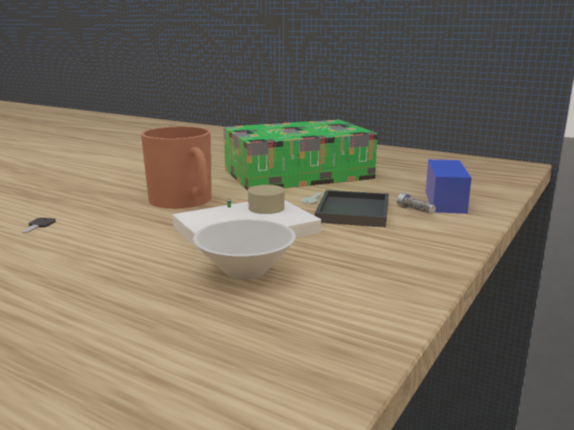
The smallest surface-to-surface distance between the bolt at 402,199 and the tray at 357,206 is 10 mm.
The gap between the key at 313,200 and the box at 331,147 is 44 mm.
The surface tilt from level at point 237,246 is 49 degrees.
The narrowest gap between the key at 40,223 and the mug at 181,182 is 117 mm.
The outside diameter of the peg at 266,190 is 43 mm.
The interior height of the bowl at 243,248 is 29 mm.
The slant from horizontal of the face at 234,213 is 0 degrees.
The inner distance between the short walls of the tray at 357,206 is 89 mm.
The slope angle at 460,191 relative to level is 90 degrees.
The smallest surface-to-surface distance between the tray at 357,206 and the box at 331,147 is 64 mm.
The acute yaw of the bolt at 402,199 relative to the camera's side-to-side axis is 53 degrees.
